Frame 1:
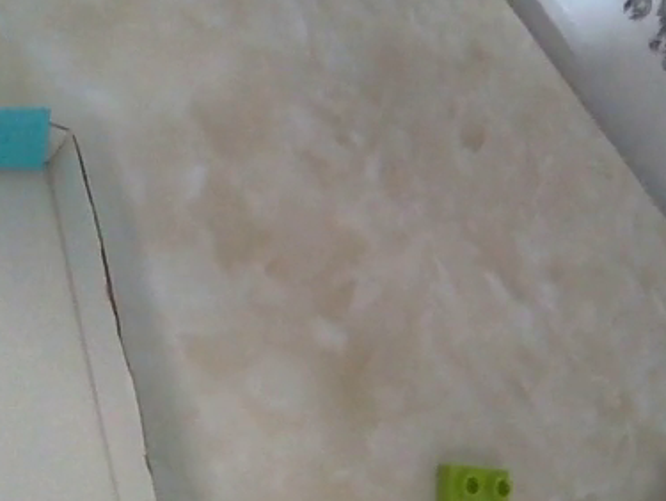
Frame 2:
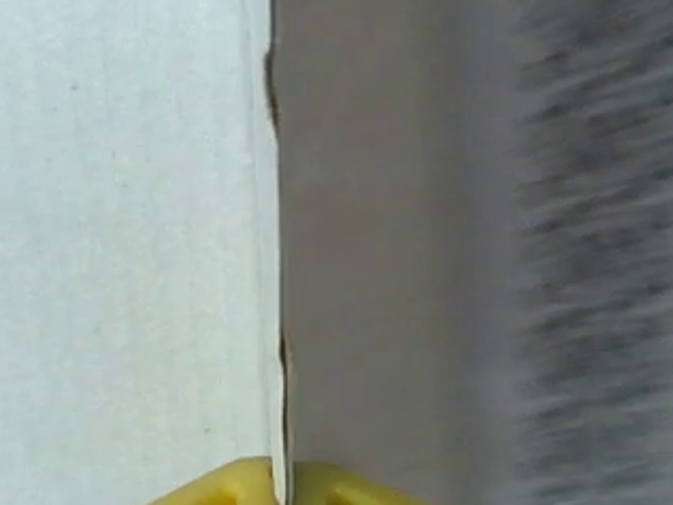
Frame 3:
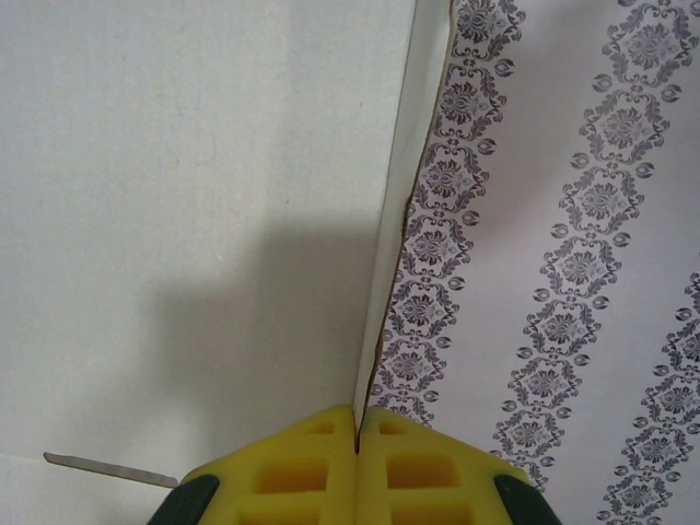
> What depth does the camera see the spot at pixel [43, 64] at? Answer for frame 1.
25 cm
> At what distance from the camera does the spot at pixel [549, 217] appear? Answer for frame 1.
36 cm
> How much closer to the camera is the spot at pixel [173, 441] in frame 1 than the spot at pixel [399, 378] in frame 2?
17 cm
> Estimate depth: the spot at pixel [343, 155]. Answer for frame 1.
31 cm
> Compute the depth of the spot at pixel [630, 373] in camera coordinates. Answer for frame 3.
41 cm
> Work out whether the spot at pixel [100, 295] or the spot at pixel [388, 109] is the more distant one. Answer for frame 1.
the spot at pixel [388, 109]
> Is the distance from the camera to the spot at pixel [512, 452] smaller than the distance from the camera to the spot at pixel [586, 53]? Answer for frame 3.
no
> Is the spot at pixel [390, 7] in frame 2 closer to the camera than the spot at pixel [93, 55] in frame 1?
no
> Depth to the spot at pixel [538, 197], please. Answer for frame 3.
36 cm
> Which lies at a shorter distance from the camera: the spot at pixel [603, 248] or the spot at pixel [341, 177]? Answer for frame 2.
the spot at pixel [341, 177]
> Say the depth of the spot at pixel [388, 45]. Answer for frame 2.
34 cm
